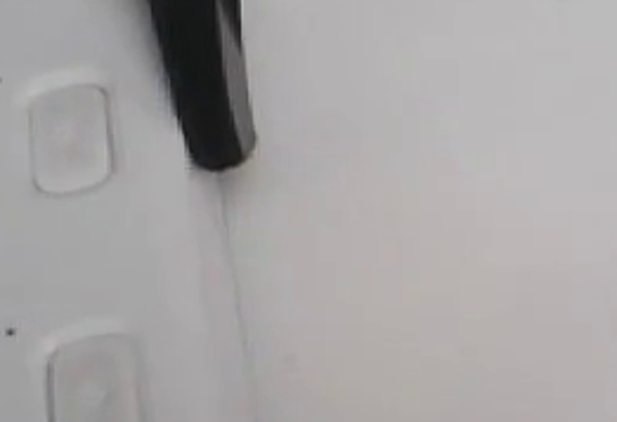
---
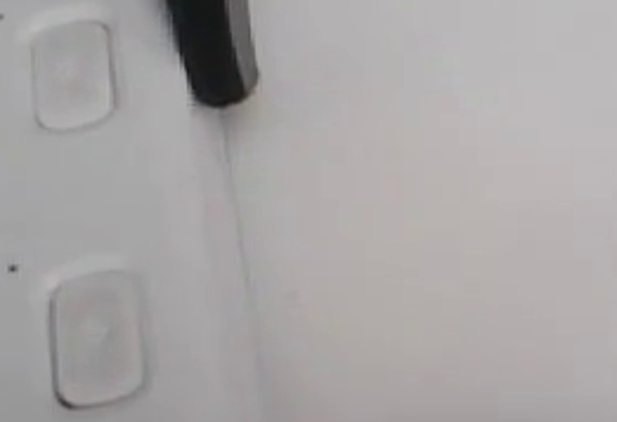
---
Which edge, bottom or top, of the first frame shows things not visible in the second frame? top
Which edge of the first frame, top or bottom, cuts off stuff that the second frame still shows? bottom
